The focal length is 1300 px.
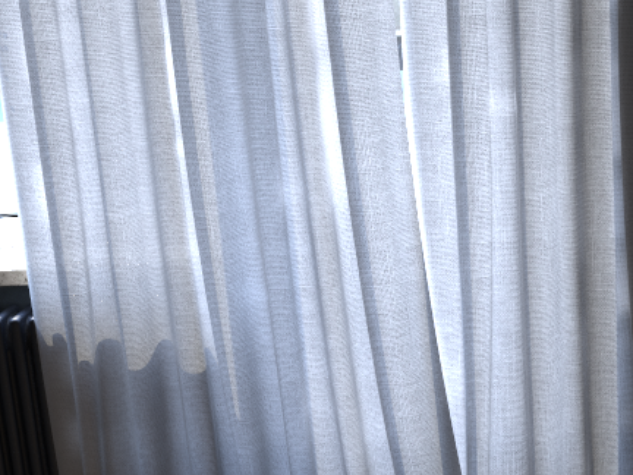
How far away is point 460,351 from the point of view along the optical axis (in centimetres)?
292

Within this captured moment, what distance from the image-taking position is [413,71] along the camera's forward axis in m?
2.78

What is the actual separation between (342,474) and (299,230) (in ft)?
1.89

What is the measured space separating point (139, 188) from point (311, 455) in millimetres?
714

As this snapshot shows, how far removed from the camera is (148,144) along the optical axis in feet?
9.44

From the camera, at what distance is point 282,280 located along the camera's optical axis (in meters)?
2.86

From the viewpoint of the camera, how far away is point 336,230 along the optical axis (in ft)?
9.37

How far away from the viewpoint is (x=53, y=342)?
3.02 metres

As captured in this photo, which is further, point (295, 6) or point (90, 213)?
point (90, 213)

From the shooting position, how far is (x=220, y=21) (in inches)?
110

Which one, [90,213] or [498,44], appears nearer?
[498,44]

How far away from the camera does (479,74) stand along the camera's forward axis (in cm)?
272

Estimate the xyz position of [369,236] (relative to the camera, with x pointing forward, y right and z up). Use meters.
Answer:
(2.80, 0.12, 0.00)

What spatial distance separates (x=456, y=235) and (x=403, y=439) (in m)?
0.47

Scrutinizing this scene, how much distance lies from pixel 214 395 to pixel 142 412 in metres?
0.17

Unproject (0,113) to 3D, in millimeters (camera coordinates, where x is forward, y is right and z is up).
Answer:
(3316, -788, 307)

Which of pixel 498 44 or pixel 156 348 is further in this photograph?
pixel 156 348

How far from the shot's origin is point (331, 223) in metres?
2.82

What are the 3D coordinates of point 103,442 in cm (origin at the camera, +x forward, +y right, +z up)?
(306, -50, -48)

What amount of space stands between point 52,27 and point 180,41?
279mm

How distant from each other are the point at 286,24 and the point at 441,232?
1.83ft
